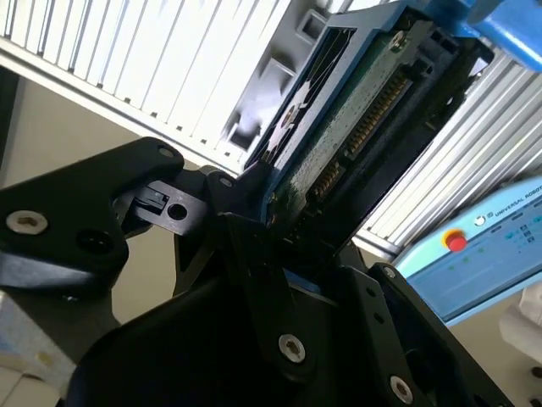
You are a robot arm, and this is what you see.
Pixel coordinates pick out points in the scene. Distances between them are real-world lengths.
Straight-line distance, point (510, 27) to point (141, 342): 10.0 centimetres.
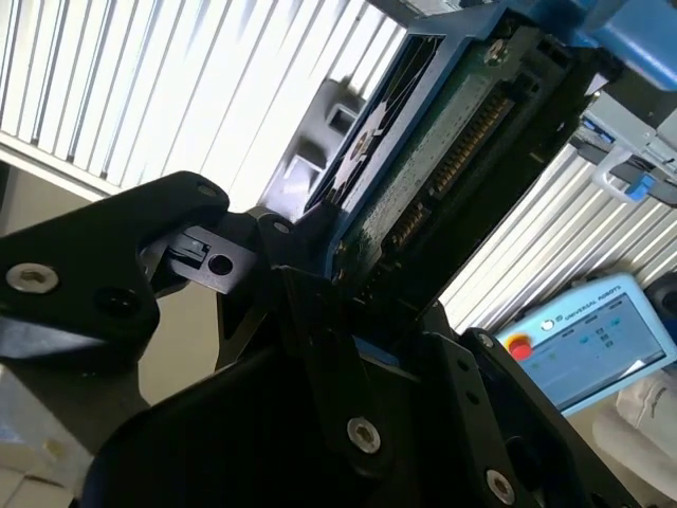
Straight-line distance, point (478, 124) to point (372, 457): 7.5 centimetres.
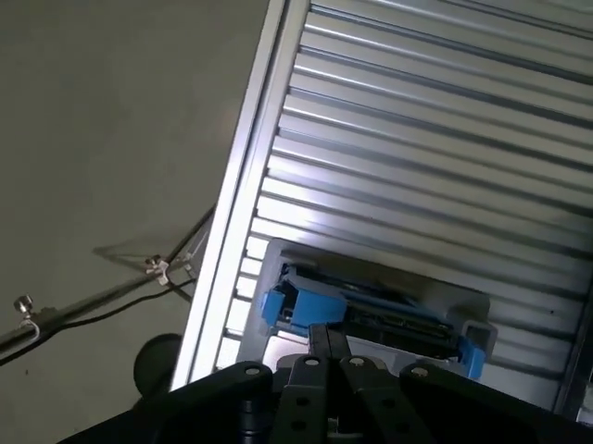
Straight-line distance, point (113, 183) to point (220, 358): 98.2 centimetres.
